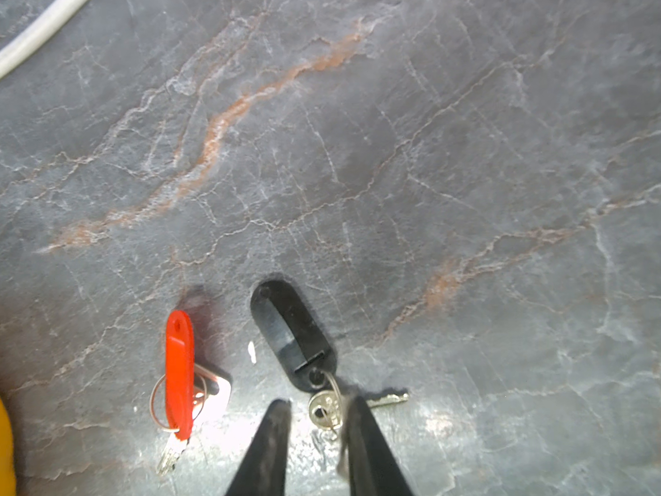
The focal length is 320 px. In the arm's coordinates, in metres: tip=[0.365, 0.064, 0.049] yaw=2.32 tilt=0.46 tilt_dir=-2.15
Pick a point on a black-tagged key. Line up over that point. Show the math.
Black-tagged key: at (291, 335)
Going straight down, the gripper lands at: (330, 353)
Gap right in the picture ≈ -0.017 m
Gap up in the picture ≈ 0.007 m
Picture right, in the arm's axes = (cos(yaw), sin(yaw)) = (cos(2.32), sin(2.32)) = (-0.681, 0.732)
Picture up, in the arm's axes = (-sin(yaw), cos(yaw)) = (-0.732, -0.681)
Move = gap right × picture right + gap up × picture up = -0.017 × (-0.681, 0.732) + 0.007 × (-0.732, -0.681) = (0.006, -0.017) m
Target = tip + move = (0.365, 0.064) + (0.006, -0.017) = (0.371, 0.047) m
Length of the move = √(0.006² + (-0.017)²) = 0.018 m
Lined up before moving (within 0.02 m)? 0.018 < 0.02, so yes
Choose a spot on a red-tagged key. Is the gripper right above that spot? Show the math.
Red-tagged key: at (179, 369)
Going straight down, the gripper lands at: (330, 353)
Gap right in the picture ≈ -0.061 m
Gap up in the picture ≈ -0.006 m
Picture right, in the arm's axes = (cos(yaw), sin(yaw)) = (cos(2.32), sin(2.32)) = (-0.681, 0.732)
Picture up, in the arm's axes = (-sin(yaw), cos(yaw)) = (-0.732, -0.681)
Move = gap right × picture right + gap up × picture up = -0.061 × (-0.681, 0.732) + (-0.006) × (-0.732, -0.681) = (0.046, -0.041) m
Target = tip + move = (0.365, 0.064) + (0.046, -0.041) = (0.411, 0.023) m
Length of the move = √(0.046² + (-0.041)²) = 0.062 m
Lined up (within 0.02 m)? 0.062 ≥ 0.02, so no
